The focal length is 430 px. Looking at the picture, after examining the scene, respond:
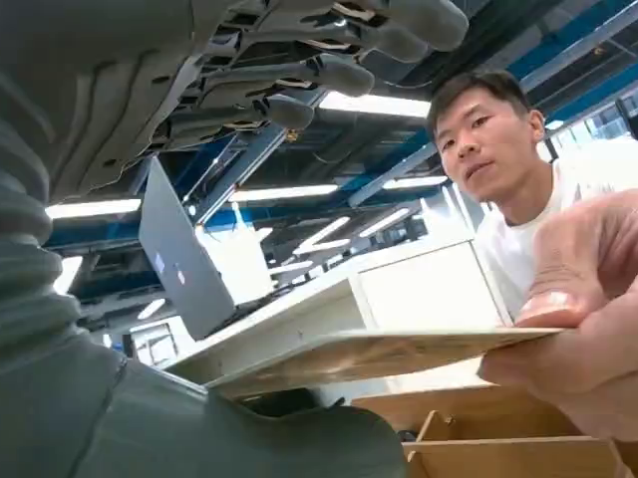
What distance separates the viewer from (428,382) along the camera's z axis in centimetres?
38.6

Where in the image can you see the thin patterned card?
[366, 354]

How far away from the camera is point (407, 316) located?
39.1 centimetres

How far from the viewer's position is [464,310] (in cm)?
42.8

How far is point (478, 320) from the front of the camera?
0.435 metres
